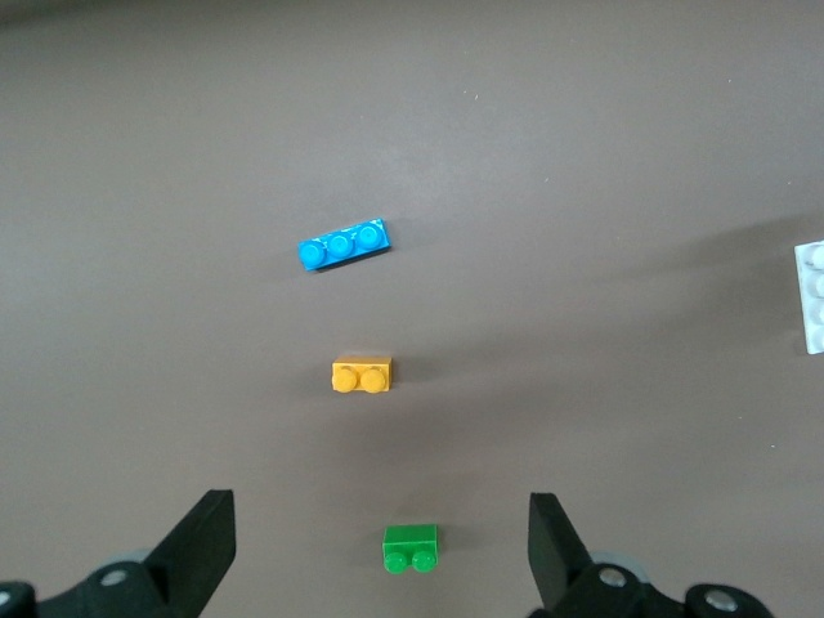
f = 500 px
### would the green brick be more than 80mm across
nope

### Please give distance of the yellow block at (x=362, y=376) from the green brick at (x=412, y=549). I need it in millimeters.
213

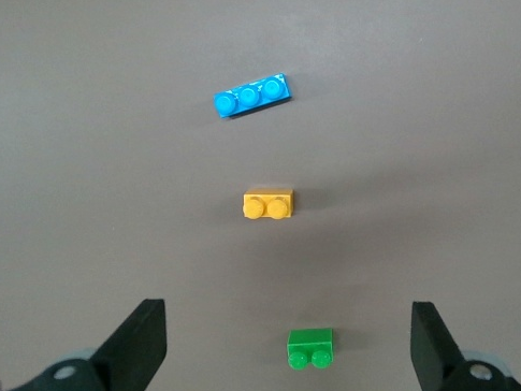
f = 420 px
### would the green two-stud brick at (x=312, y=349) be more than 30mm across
yep

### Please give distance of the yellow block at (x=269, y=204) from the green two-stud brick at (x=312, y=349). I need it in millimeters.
214

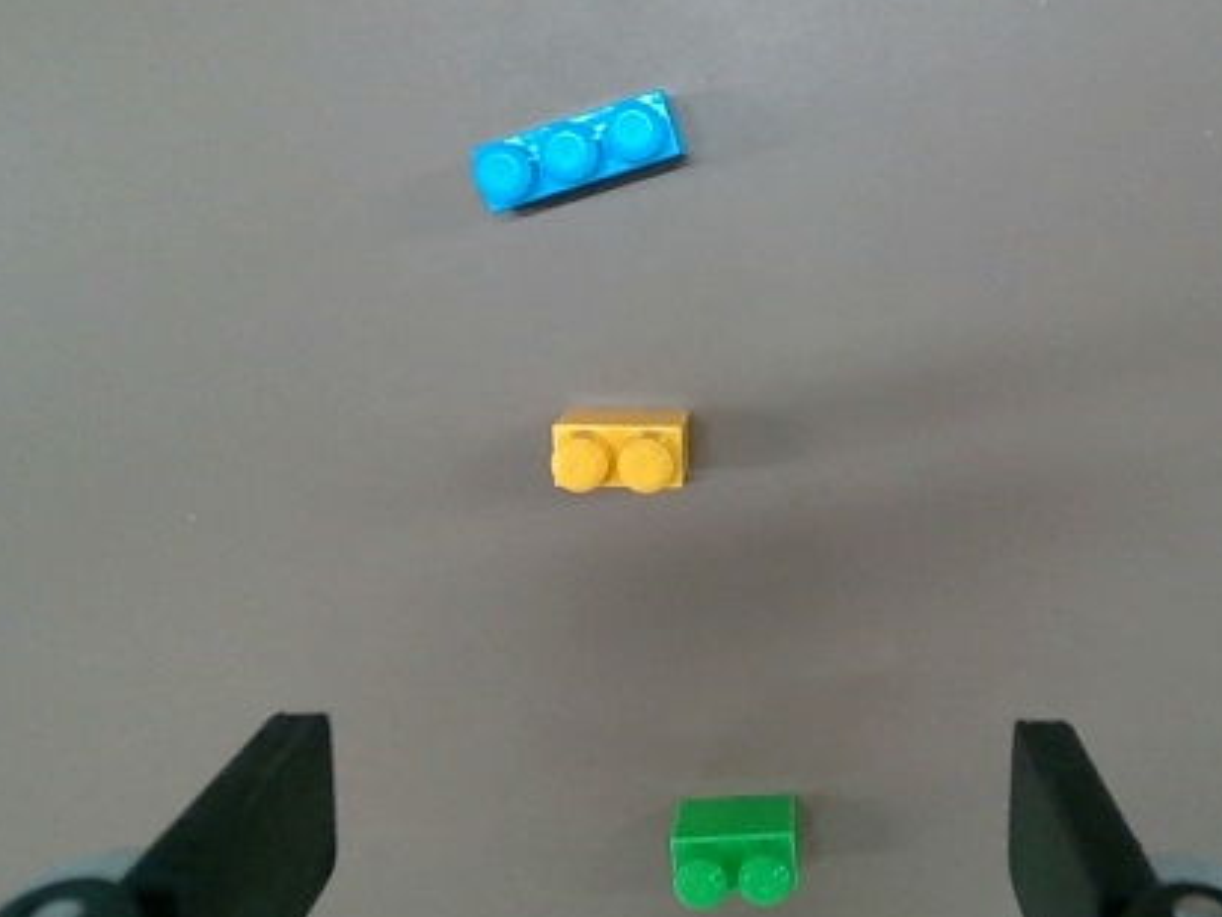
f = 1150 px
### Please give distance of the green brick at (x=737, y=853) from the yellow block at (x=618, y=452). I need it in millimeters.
214

